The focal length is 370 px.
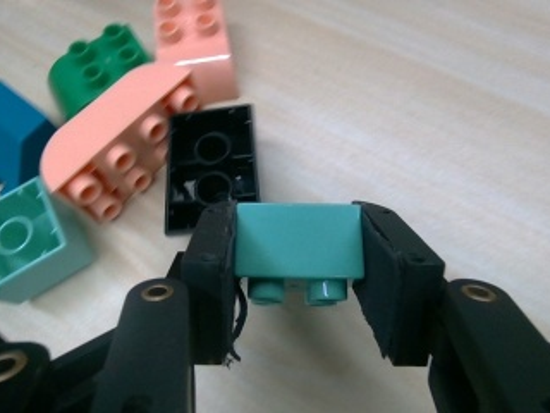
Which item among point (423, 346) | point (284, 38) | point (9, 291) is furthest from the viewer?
point (284, 38)

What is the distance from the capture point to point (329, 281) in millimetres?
88

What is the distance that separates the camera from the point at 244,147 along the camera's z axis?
5.28 inches

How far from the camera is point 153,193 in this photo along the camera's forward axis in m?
0.151

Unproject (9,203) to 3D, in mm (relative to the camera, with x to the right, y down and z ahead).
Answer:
(-97, -1, 132)

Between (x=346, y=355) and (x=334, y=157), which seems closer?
(x=346, y=355)

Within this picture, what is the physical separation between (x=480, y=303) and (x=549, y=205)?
10.3 cm

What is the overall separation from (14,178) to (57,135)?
1.06 inches

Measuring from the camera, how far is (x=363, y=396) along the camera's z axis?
119 mm

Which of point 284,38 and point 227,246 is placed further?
point 284,38

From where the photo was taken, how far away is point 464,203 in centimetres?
14.4

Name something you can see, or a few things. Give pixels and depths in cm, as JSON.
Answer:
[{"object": "teal brick", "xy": [294, 241], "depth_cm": 8.9}]

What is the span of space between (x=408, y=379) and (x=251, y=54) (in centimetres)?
15.1

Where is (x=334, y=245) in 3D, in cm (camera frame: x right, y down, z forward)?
(1.4, 0.9, 9.0)

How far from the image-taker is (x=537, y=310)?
12.8 centimetres

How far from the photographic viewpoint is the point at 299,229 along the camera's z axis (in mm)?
91

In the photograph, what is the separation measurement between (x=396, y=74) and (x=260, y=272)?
0.126m

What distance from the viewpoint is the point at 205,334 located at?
75mm
